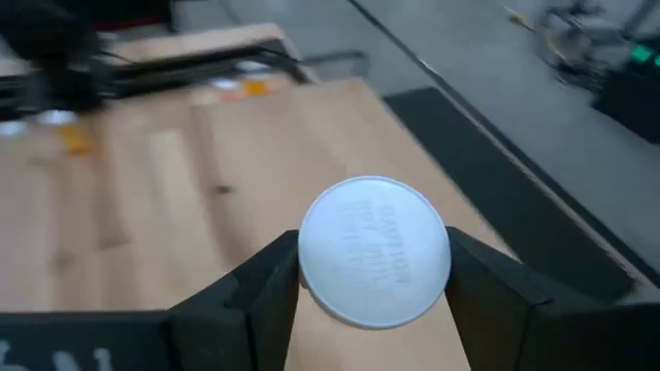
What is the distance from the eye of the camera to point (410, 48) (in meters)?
2.502

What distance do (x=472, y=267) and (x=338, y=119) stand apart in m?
0.305

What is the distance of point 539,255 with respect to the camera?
1.462m

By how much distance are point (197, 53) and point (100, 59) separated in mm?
166

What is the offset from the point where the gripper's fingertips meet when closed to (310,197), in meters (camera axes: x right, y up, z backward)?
(-0.031, 0.009, -0.191)

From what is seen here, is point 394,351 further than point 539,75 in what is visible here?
No

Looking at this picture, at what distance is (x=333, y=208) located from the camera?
99 mm

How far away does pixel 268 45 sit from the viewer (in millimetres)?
671

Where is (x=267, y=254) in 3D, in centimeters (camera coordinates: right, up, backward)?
(-1.7, -1.7, -8.5)

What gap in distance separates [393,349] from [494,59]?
111.07 inches

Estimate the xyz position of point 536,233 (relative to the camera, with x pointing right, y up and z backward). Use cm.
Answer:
(93.7, -21.4, -153.2)

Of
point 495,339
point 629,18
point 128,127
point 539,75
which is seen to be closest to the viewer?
point 495,339

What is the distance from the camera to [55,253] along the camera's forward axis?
0.392m

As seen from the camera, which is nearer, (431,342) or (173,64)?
(431,342)

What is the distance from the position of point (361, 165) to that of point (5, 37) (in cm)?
49.5

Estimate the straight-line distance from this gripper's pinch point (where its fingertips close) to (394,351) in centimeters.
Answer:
15.4

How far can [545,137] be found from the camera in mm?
2008

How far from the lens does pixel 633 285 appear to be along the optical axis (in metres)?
1.411

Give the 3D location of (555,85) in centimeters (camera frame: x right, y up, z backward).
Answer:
(160.2, 74.1, -239.3)

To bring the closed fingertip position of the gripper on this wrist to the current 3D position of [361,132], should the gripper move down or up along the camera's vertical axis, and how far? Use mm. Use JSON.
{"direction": "up", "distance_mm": 78}

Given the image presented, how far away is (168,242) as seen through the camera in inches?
16.37

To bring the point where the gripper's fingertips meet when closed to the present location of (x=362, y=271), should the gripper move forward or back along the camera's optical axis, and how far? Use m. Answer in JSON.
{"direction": "back", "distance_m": 0.019}

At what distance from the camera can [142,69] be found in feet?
1.971

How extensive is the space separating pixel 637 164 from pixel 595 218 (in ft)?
2.077

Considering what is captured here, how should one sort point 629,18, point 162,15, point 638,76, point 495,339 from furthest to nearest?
1. point 629,18
2. point 638,76
3. point 162,15
4. point 495,339

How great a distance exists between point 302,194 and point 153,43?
23.10 inches

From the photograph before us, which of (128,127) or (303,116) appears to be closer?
(303,116)
